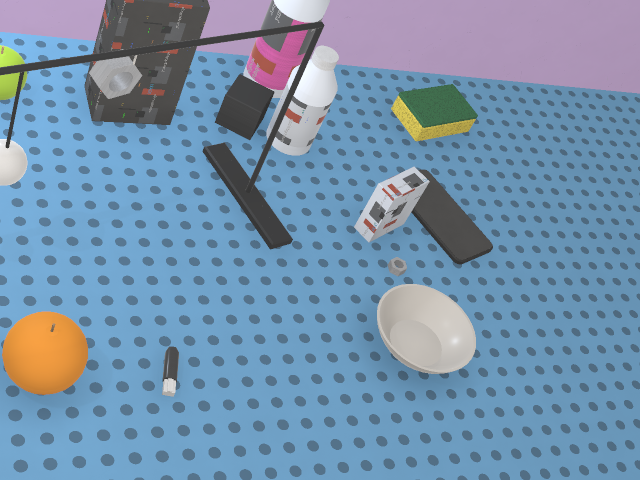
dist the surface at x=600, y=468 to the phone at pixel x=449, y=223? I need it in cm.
Around 35 cm.
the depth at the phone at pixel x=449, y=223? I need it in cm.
Its depth is about 137 cm.
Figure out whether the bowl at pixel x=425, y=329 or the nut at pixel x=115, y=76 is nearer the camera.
The nut is in front.
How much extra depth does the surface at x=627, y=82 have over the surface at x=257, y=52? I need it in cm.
85 cm more distance.
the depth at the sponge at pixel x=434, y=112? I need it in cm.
Its depth is about 147 cm.
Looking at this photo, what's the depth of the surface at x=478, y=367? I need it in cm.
The depth is 124 cm.
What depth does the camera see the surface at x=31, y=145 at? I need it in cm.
The depth is 123 cm.
